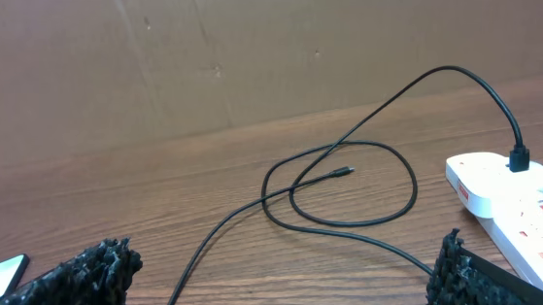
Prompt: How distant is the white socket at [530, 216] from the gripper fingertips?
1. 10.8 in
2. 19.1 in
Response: 1. 10.8 in

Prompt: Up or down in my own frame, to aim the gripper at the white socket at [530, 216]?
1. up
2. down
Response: 2. down

